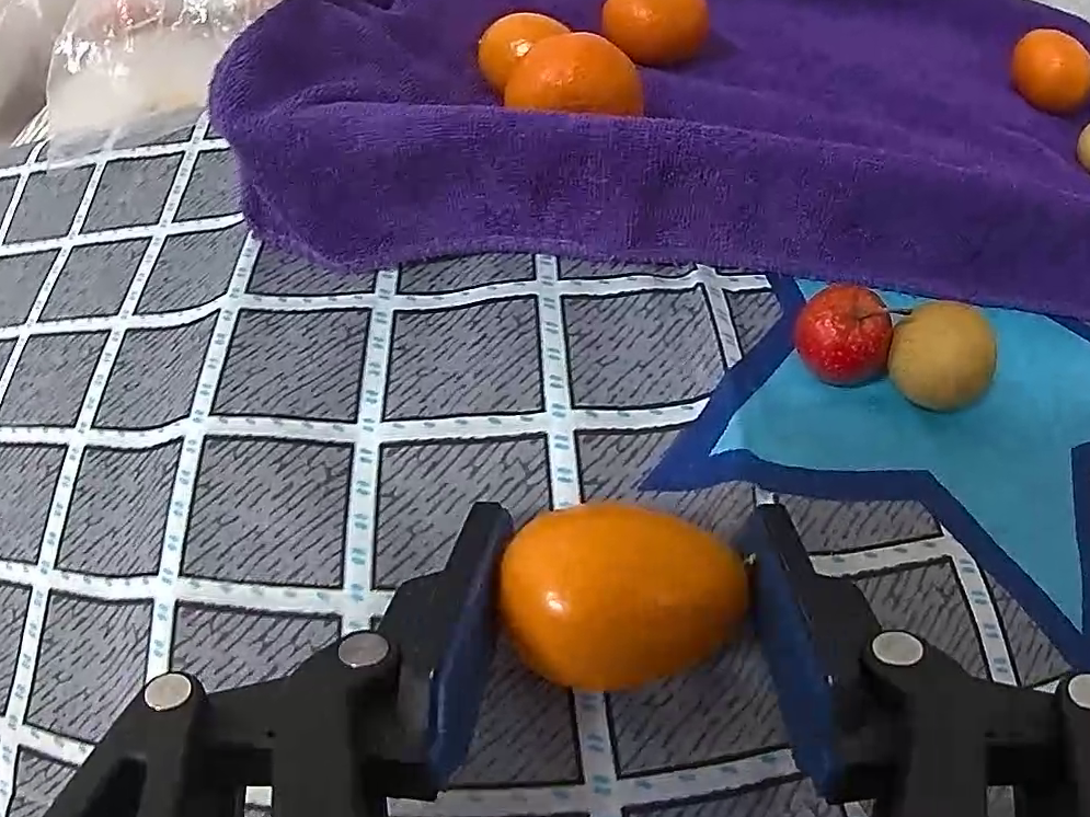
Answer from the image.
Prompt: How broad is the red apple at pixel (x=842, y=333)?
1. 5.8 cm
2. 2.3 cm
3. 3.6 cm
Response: 2.

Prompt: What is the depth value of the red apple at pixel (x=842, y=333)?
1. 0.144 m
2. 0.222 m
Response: 1.

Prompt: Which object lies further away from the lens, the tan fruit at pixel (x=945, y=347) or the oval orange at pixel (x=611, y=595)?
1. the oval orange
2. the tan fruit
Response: 2.

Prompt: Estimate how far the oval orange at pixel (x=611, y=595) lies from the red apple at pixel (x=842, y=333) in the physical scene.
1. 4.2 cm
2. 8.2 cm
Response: 2.

